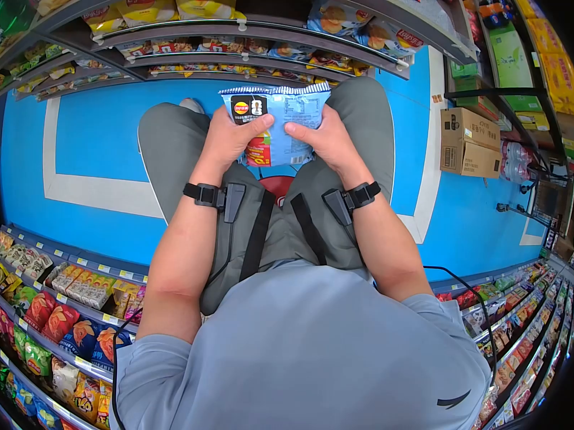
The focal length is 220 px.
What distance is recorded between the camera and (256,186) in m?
0.51

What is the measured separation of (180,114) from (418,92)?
1261mm

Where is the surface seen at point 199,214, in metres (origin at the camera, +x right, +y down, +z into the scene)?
(-0.139, -0.001, 0.333)

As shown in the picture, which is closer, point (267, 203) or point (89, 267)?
point (267, 203)

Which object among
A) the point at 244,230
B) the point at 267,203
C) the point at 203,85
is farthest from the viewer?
the point at 203,85

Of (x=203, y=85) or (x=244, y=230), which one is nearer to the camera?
(x=244, y=230)

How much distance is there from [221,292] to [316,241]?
0.697 ft

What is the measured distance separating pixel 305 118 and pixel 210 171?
17.1cm

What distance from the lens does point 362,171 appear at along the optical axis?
356 mm

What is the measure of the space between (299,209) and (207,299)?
0.27 meters

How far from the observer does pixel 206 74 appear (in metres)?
0.71

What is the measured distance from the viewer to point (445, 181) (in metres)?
1.13

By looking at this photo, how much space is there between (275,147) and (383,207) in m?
0.22

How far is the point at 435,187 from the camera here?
1.17 metres

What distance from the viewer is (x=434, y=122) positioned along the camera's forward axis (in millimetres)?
1036

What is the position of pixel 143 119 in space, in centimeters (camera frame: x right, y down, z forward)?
(-27.5, -18.7, 33.3)

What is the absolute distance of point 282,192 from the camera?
1.940 feet

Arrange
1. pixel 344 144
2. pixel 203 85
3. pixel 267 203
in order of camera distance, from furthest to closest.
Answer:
1. pixel 203 85
2. pixel 267 203
3. pixel 344 144

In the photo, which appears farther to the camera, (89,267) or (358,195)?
(89,267)

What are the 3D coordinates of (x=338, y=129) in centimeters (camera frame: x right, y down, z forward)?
(8.6, -13.8, 33.2)

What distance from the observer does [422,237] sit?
1256mm

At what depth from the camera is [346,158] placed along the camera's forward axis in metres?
0.35

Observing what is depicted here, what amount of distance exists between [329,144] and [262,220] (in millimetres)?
220
